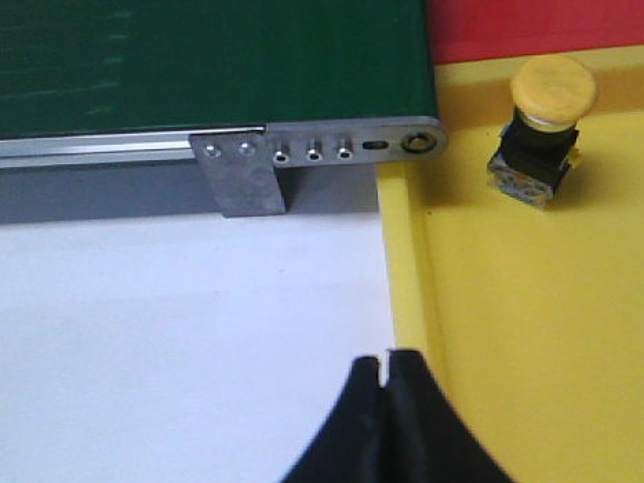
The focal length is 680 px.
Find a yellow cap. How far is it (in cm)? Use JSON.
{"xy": [553, 89], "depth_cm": 29.5}
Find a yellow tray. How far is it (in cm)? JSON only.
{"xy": [626, 337], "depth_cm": 31.6}
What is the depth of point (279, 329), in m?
0.325
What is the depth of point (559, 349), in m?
0.315
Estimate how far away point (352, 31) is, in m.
0.328
